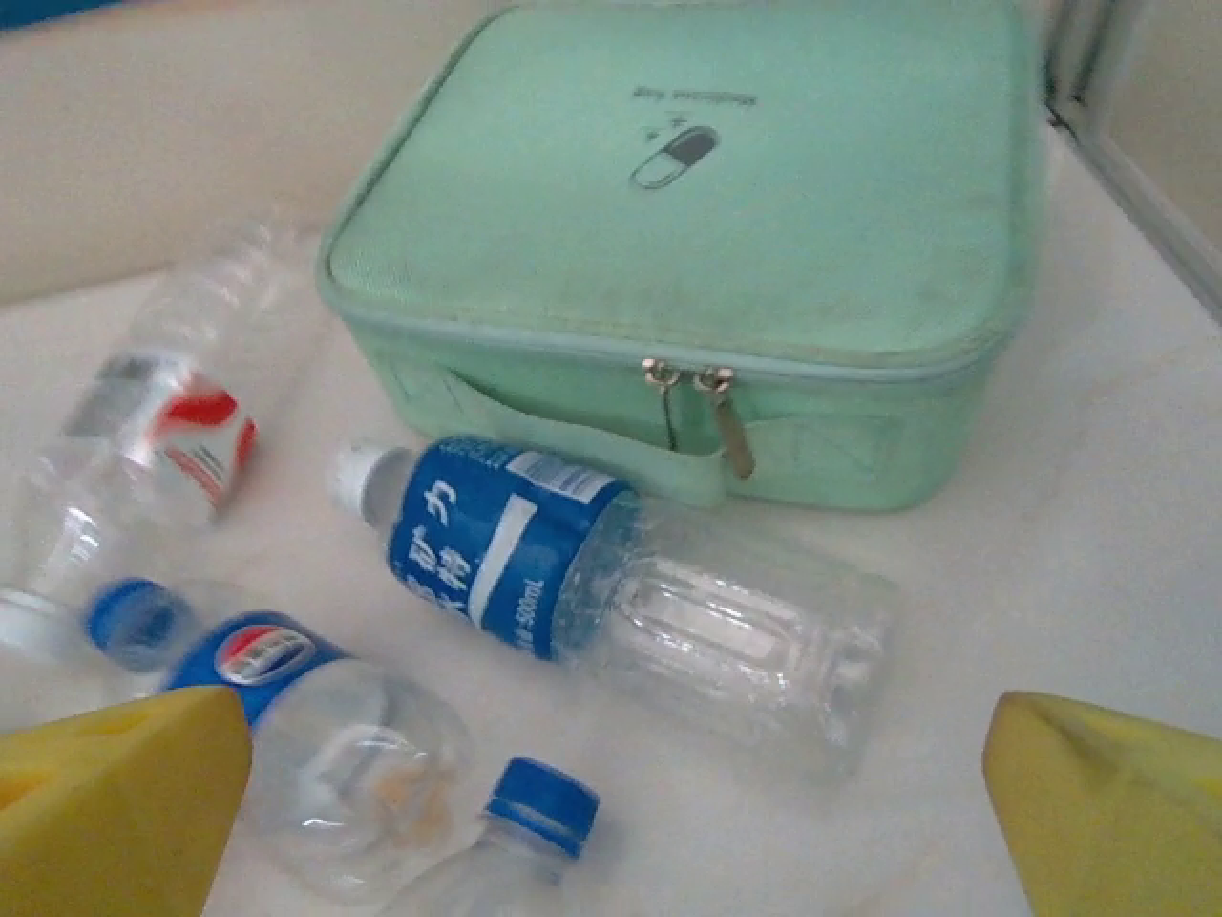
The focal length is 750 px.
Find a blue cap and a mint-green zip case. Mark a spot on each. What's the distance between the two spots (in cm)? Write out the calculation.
Blue cap: pixel (136, 623), depth ~ 28.4 cm
Mint-green zip case: pixel (707, 249), depth ~ 25.7 cm
Difference across the image ~ 25.3 cm
Depth difference = 28.4 - 25.7 = 2.7 cm
Total distance = sqrt(difference across the image**2 + depth difference**2) = sqrt(25.3**2 + 2.7**2) = 25.4 cm
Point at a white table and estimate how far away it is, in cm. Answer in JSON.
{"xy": [1146, 497], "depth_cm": 27.0}
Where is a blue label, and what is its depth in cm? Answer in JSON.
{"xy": [508, 547], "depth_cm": 23.8}
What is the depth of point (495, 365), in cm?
26.7
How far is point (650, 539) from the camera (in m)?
0.24
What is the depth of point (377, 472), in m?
0.28
